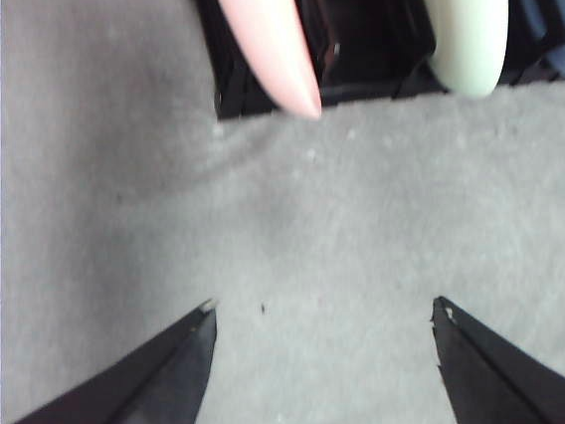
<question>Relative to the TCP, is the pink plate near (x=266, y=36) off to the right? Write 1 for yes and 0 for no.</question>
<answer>0</answer>
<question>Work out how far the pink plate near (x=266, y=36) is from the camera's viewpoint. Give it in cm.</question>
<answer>About 23.7 centimetres.</answer>
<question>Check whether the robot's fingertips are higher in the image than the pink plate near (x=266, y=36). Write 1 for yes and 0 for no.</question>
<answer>0.</answer>
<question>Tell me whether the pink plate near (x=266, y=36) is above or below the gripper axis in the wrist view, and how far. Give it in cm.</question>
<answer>Up by 7.0 centimetres.</answer>
